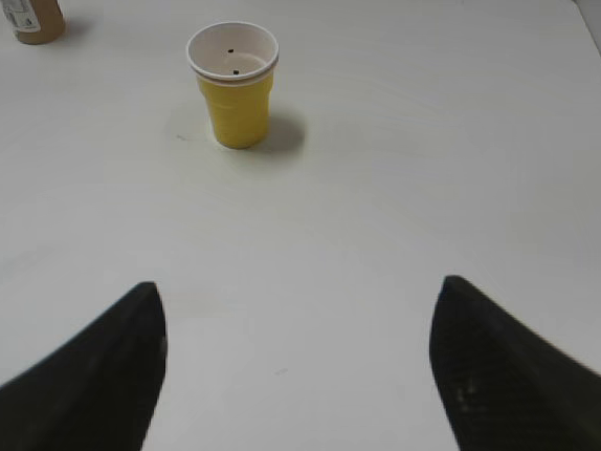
camera proximity the spot at pixel [210, 348] vs the spot at pixel [286, 114]:
The spot at pixel [210, 348].
distance from camera to the paper cup at pixel [234, 84]:
380 millimetres.
the spot at pixel [14, 212] depth value:
402 millimetres.
depth reading for the spot at pixel [260, 199]:
410 millimetres.
